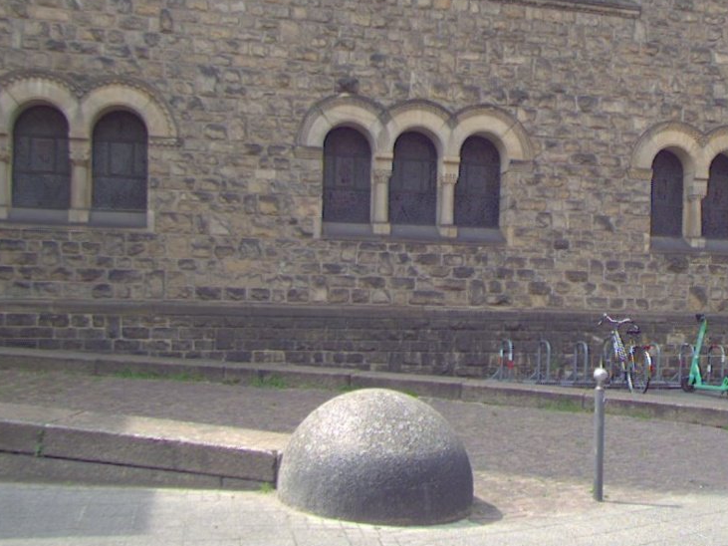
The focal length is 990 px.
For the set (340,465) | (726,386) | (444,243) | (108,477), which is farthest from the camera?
(444,243)

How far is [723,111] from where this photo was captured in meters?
15.8

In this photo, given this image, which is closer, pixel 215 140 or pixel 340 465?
pixel 340 465

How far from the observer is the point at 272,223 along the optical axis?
572 inches

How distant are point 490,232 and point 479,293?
962 mm

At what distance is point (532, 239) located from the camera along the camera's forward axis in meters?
15.2

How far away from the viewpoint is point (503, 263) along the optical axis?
1514 cm

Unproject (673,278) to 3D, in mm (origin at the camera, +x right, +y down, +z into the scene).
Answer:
(5013, 77, 15578)

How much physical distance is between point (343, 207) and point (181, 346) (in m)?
3.11

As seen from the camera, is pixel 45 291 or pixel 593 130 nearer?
pixel 45 291

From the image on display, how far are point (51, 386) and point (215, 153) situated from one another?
16.0 ft

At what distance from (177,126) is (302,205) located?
202 cm

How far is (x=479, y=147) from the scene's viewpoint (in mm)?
15532

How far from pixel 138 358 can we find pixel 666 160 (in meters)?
9.05

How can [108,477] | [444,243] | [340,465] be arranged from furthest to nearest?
1. [444,243]
2. [108,477]
3. [340,465]

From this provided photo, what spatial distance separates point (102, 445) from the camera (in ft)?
22.3

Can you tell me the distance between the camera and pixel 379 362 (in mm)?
14637

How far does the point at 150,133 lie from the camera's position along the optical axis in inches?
562

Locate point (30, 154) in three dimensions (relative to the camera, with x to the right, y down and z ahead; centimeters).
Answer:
(-458, -156, 1440)

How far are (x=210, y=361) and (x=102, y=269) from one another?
2.72 metres

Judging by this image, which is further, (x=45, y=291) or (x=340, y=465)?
(x=45, y=291)

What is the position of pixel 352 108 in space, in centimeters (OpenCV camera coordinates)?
(-15, -233, 1480)

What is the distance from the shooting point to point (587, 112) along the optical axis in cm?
1539
